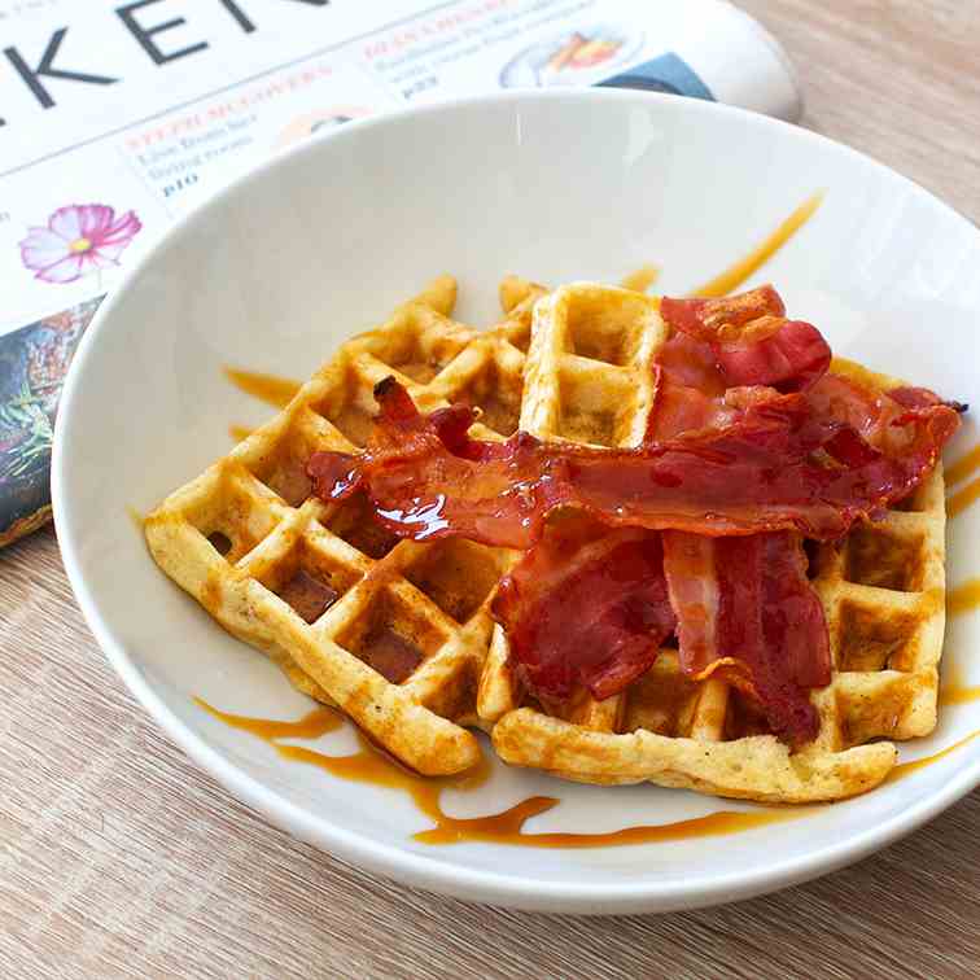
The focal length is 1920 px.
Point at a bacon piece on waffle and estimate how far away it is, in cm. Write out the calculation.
Position in the image: (635, 481)
Edges: (314, 481), (931, 466)
Size in pixels = sqrt((931 - 314)**2 + (481 - 466)**2) = 617 px
Physical size ~ 15.0 cm
Depth = focal length * physical size / size in pixels = 1920 * 15.0 / 617 = 46.7 cm
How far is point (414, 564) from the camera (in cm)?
47.8
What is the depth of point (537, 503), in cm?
45.6
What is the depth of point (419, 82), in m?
0.67
